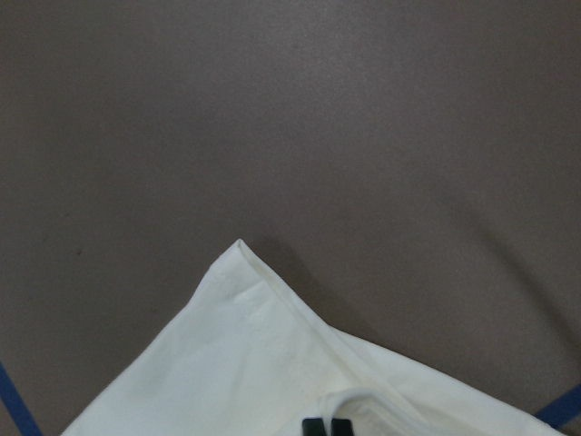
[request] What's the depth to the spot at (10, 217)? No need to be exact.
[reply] 227 mm
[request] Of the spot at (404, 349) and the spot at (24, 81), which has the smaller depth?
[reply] The spot at (404, 349)
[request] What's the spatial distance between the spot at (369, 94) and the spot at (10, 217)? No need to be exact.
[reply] 200 mm
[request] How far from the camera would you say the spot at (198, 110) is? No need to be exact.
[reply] 214 mm
